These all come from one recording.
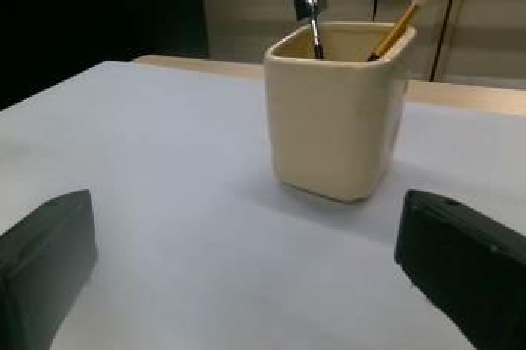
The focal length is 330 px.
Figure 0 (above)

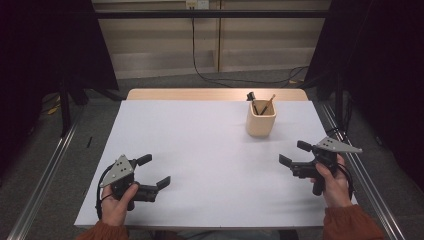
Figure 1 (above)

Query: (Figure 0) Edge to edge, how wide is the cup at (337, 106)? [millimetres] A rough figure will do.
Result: 91 millimeters
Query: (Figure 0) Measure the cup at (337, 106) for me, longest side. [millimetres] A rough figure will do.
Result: 129 millimeters
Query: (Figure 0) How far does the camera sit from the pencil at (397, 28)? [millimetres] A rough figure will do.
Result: 215 millimeters
